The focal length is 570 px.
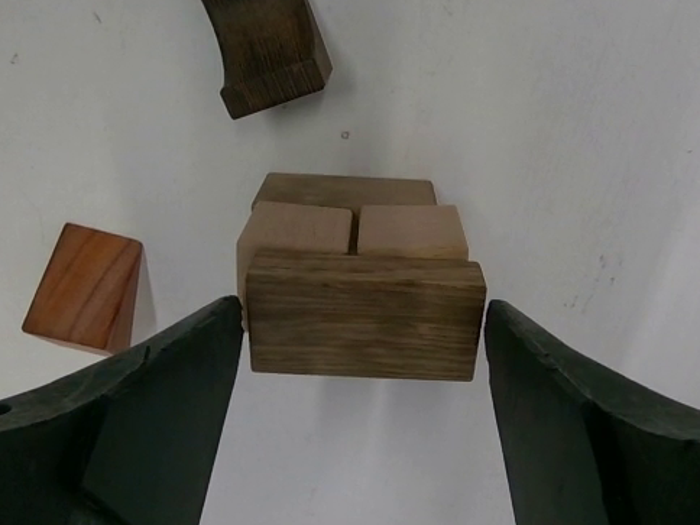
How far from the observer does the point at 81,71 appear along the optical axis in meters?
0.191

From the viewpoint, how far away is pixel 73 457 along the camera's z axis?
0.236ft

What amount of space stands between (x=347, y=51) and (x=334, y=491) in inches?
8.18

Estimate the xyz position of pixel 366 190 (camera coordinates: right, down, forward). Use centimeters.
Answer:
(0.6, -2.5, 19.3)

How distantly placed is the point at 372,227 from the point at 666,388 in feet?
0.556

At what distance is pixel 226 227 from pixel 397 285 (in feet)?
0.326

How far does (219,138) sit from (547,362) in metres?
0.145

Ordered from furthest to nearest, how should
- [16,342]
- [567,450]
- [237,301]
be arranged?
1. [16,342]
2. [237,301]
3. [567,450]

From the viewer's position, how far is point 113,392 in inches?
3.38

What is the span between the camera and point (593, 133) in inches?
7.54

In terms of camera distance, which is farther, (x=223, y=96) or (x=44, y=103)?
(x=44, y=103)

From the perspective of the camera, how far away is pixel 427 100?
19.0cm

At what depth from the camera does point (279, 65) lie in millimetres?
162

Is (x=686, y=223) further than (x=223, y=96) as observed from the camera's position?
Yes

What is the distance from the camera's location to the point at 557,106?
0.616 ft

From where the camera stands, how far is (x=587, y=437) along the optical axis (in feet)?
0.232

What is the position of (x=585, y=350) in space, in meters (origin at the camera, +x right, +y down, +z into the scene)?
(0.099, 0.037, 0.236)

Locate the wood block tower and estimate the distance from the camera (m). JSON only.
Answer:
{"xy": [363, 317], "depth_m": 0.143}
